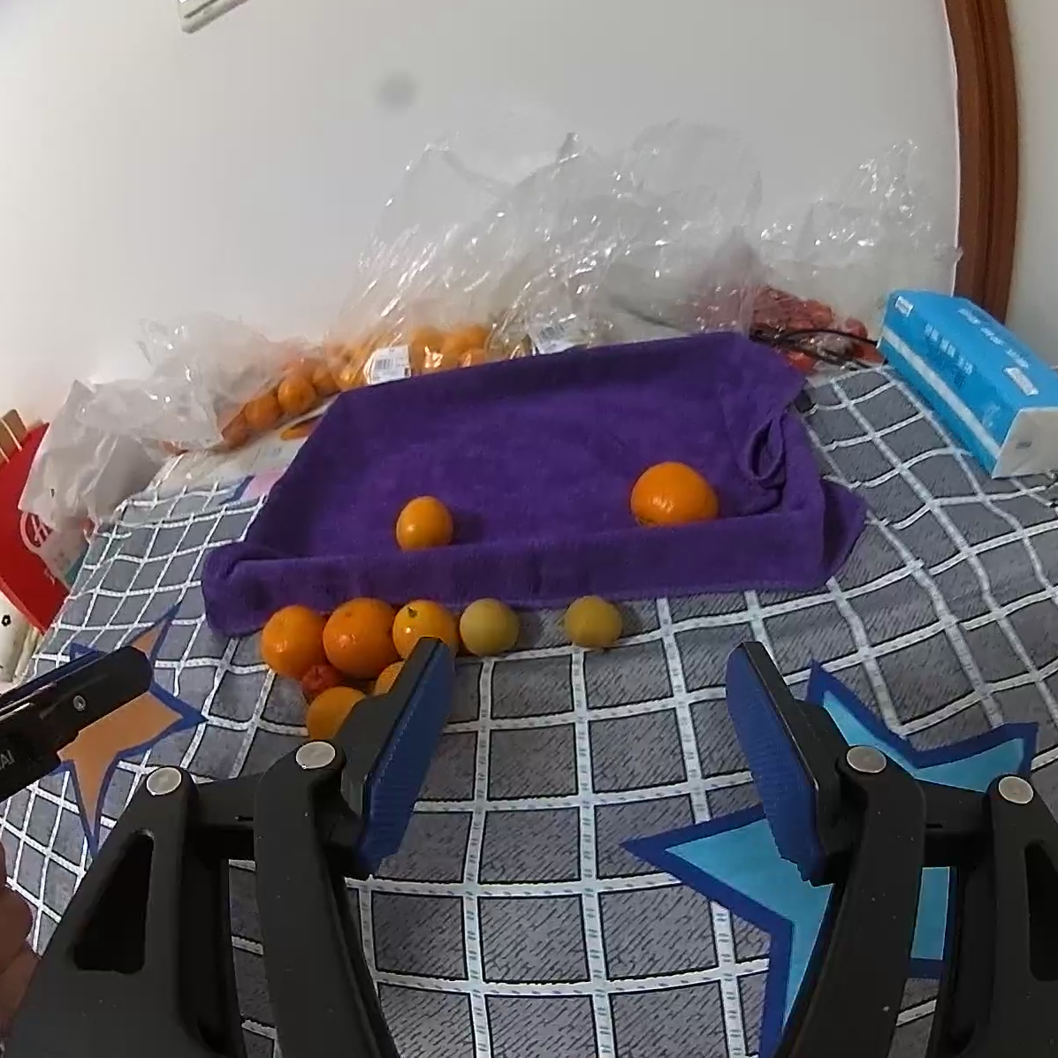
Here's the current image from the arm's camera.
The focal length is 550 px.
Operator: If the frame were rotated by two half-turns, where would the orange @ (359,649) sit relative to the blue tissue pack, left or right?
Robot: left
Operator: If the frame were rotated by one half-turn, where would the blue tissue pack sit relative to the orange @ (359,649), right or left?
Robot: left
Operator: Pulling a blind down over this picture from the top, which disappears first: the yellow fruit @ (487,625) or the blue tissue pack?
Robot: the blue tissue pack
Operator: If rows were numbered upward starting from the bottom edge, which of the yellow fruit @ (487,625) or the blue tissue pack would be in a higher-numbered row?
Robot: the blue tissue pack
